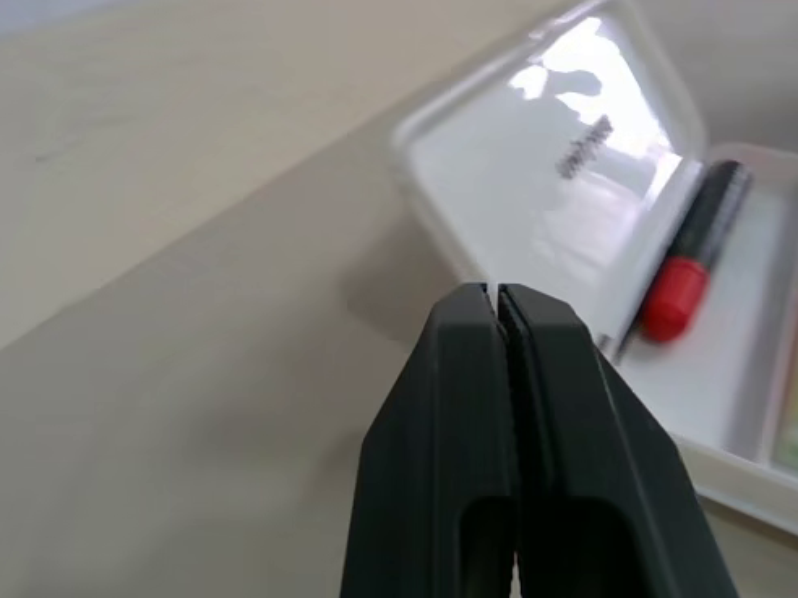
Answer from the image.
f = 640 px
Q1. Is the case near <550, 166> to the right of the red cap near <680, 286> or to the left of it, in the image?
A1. Left

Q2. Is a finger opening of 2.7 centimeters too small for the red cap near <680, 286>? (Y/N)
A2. N

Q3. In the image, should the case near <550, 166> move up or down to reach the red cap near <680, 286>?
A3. Down

